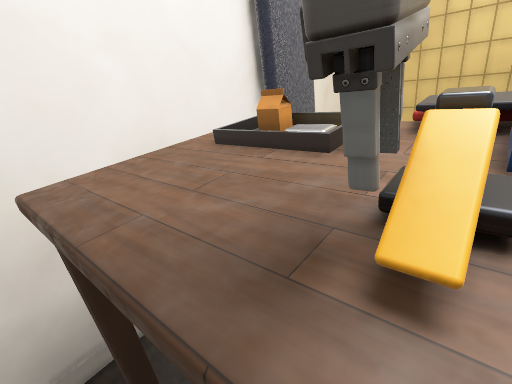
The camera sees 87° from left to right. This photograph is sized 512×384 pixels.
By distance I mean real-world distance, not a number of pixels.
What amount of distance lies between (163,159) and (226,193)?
281 millimetres

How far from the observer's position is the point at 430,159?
18.4 centimetres

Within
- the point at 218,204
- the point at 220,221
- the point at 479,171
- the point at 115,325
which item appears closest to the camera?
the point at 479,171

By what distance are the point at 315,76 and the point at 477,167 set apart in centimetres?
11.4

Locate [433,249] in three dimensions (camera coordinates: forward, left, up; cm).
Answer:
(15.3, -10.0, -3.2)

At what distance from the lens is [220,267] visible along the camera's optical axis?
9.03 inches

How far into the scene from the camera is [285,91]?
4.754 feet

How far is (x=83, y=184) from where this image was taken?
1.646 feet

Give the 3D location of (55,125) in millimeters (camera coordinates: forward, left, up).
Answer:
(813, 601, 199)

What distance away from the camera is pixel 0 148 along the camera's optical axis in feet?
2.396

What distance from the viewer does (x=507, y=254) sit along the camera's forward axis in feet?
0.651

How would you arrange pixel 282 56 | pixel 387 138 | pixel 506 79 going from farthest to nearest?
pixel 506 79, pixel 282 56, pixel 387 138

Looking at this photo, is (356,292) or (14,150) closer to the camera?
(356,292)

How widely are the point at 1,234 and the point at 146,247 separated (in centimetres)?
77.8

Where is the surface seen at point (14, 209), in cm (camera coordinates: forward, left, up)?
(77.4, 68.8, -5.0)

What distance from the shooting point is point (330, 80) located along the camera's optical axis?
204.8 centimetres

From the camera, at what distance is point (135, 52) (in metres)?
0.952

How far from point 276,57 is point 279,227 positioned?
4.217ft

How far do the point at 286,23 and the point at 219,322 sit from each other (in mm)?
1517

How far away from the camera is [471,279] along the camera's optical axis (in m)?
0.182

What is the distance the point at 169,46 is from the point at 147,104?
9.63 inches

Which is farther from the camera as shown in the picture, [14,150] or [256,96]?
[256,96]

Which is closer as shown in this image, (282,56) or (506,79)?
(282,56)
